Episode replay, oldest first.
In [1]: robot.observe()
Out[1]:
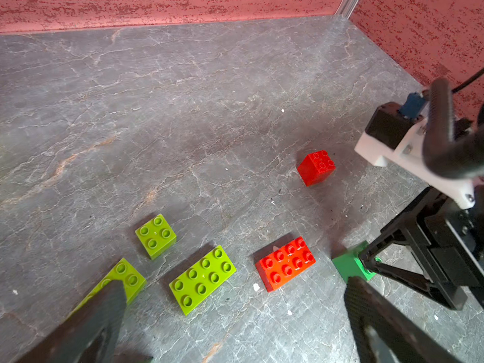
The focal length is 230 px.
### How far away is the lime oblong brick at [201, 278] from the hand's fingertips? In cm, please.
15.3

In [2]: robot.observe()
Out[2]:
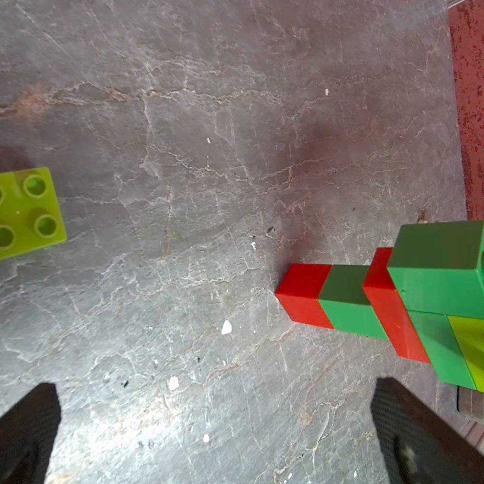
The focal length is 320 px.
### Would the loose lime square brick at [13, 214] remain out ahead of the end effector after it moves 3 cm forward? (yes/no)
yes

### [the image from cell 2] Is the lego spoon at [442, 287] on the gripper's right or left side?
right

